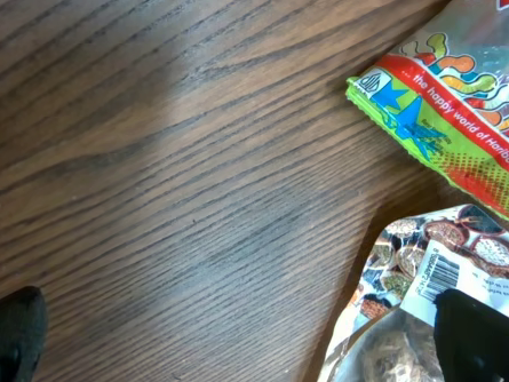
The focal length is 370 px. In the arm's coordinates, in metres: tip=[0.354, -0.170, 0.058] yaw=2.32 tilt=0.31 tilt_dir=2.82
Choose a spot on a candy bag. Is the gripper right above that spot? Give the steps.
Candy bag: at (480, 94)
Going straight down, the gripper lands at: (191, 210)
Error right in the image ≈ 0.103 m
Error up in the image ≈ 0.049 m
Image right, in the arm's axes = (cos(yaw), sin(yaw)) = (cos(2.32), sin(2.32)) = (-0.681, 0.732)
Image up, in the arm's axes = (-sin(yaw), cos(yaw)) = (-0.732, -0.681)
Move = error right × image right + error up × image up = 0.103 × (-0.681, 0.732) + 0.049 × (-0.732, -0.681) = (-0.106, 0.042) m
Goal = tip + move = (0.354, -0.170) + (-0.106, 0.042) = (0.248, -0.128) m
Distance to move = √((-0.106)² + 0.042²) = 0.114 m
Lined up (within 0.02 m)? 0.114 ≥ 0.02, so no
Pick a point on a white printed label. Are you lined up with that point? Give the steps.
White printed label: at (447, 271)
Going straight down, the gripper lands at: (191, 210)
Error right in the image ≈ 0.117 m
Error up in the image ≈ -0.035 m
Image right, in the arm's axes = (cos(yaw), sin(yaw)) = (cos(2.32), sin(2.32)) = (-0.681, 0.732)
Image up, in the arm's axes = (-sin(yaw), cos(yaw)) = (-0.732, -0.681)
Move = error right × image right + error up × image up = 0.117 × (-0.681, 0.732) + (-0.035) × (-0.732, -0.681) = (-0.054, 0.109) m
Goal = tip + move = (0.354, -0.170) + (-0.054, 0.109) = (0.300, -0.061) m
Distance to move = √((-0.054)² + 0.109²) = 0.122 m
Lined up (within 0.02 m)? 0.122 ≥ 0.02, so no
